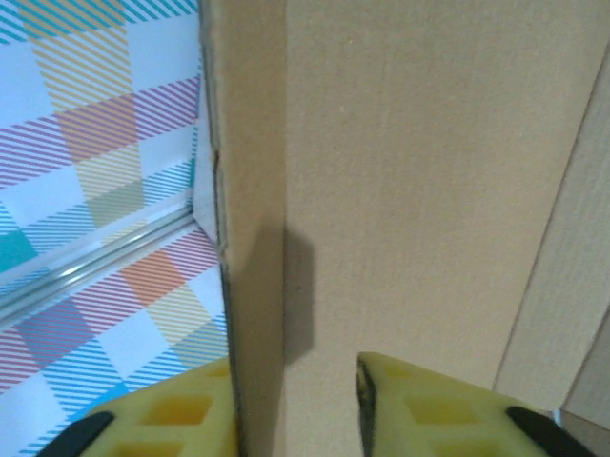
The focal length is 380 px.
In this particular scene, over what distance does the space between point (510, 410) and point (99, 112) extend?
49.1cm

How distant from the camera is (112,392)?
595 mm

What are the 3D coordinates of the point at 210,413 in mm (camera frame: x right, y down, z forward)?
(-15, 31, 63)

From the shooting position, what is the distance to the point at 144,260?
71.3cm

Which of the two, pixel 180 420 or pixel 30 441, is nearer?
pixel 180 420

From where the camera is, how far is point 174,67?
17.73 inches

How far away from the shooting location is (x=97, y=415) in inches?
2.49

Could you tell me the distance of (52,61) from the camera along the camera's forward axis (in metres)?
0.354

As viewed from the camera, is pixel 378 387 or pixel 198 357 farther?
pixel 198 357

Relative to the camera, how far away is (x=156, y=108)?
0.487 meters

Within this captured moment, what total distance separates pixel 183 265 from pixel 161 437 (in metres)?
0.706

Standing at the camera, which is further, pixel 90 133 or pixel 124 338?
pixel 124 338

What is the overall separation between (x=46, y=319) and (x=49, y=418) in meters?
0.154

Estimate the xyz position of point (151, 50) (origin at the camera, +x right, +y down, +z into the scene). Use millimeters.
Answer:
(-166, -198, 411)

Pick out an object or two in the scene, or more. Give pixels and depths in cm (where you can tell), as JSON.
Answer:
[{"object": "upright cardboard panel", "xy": [252, 190]}, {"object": "plaid wall", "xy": [95, 142], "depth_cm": 46.6}]

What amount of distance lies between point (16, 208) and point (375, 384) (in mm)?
548

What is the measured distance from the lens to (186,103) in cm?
51.3

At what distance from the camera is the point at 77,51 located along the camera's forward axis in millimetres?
361
